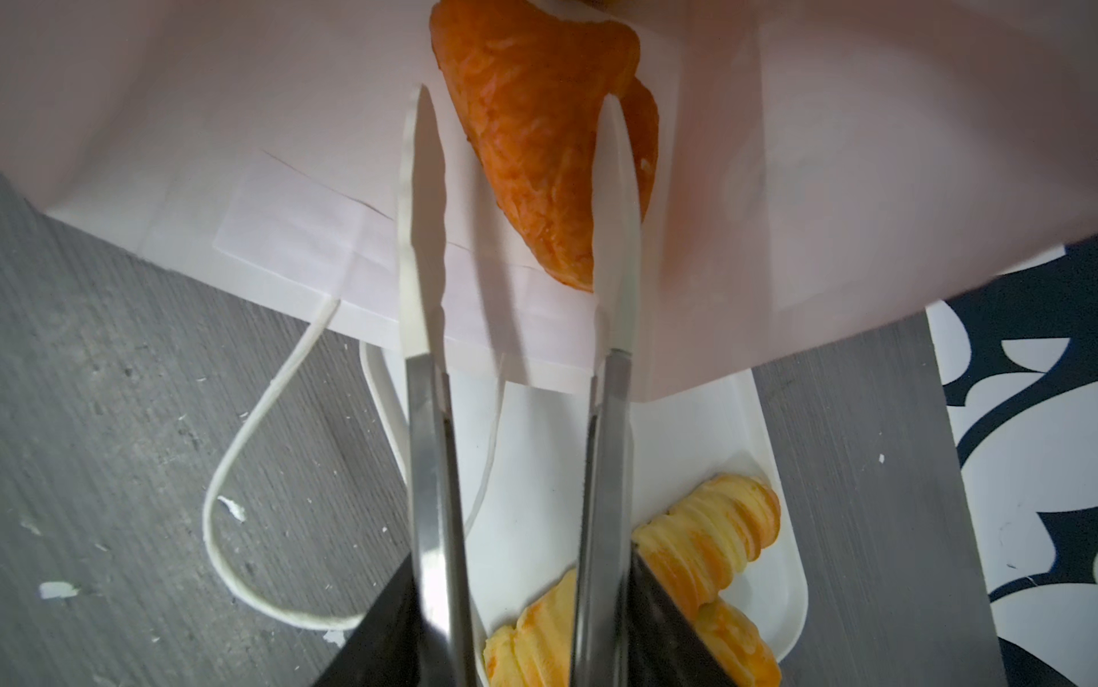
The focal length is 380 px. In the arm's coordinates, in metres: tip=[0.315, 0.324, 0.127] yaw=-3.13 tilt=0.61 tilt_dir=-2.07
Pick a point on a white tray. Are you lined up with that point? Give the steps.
White tray: at (535, 453)
Spot straight below the gripper: (520, 567)
Gap right in the picture ≈ 0.047 m
Gap up in the picture ≈ 0.002 m
Picture right, in the arm's axes = (cos(yaw), sin(yaw)) = (cos(-3.13), sin(-3.13)) = (-1.000, -0.012)
Picture up, in the arm's axes = (-sin(yaw), cos(yaw)) = (0.012, -1.000)
Move = gap right × picture right + gap up × picture up = 0.047 × (-1.000, -0.012) + 0.002 × (0.012, -1.000) = (-0.047, -0.003) m
Goal = tip + move = (0.315, 0.324) + (-0.047, -0.003) = (0.268, 0.321) m
Distance to move = √((-0.047)² + (-0.003)²) = 0.047 m
Lined up (within 0.02 m)? 0.047 ≥ 0.02, so no
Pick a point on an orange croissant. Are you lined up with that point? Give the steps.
Orange croissant: at (535, 149)
Spot straight below the gripper: (520, 567)
Gap right in the picture ≈ 0.014 m
Gap up in the picture ≈ 0.115 m
Picture right, in the arm's axes = (cos(yaw), sin(yaw)) = (cos(-3.13), sin(-3.13)) = (-1.000, -0.012)
Picture up, in the arm's axes = (-sin(yaw), cos(yaw)) = (0.012, -1.000)
Move = gap right × picture right + gap up × picture up = 0.014 × (-1.000, -0.012) + 0.115 × (0.012, -1.000) = (-0.013, -0.115) m
Goal = tip + move = (0.315, 0.324) + (-0.013, -0.115) = (0.302, 0.209) m
Distance to move = √((-0.013)² + (-0.115)²) = 0.116 m
Lined up (within 0.02 m)? 0.116 ≥ 0.02, so no
